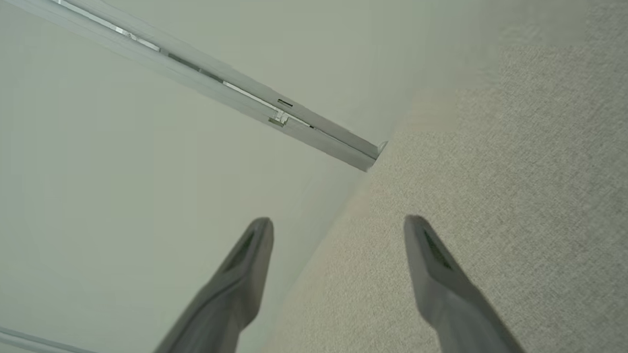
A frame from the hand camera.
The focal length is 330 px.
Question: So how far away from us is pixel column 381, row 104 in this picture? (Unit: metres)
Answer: Approximately 0.730 m

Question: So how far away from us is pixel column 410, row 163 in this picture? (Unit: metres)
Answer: Approximately 0.341 m

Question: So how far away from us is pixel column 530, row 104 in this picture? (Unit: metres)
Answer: Approximately 0.223 m

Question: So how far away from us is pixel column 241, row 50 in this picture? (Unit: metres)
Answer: Approximately 0.676 m

